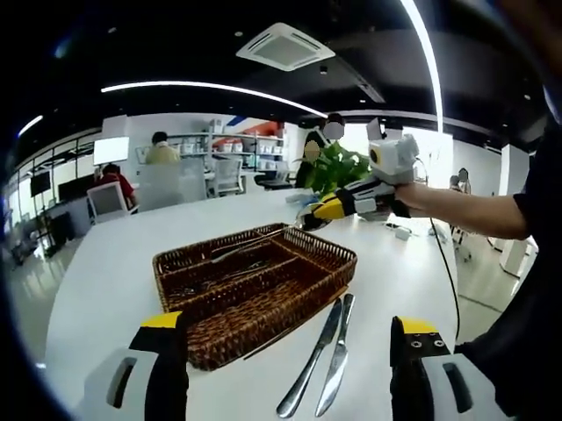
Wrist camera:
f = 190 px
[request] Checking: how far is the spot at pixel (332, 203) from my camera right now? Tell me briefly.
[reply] Roughly 276mm.
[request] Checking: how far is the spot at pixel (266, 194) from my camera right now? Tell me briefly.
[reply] Roughly 1189mm.
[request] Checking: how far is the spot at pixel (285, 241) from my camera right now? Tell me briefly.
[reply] Roughly 506mm.
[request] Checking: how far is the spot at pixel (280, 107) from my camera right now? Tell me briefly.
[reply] Roughly 4194mm.
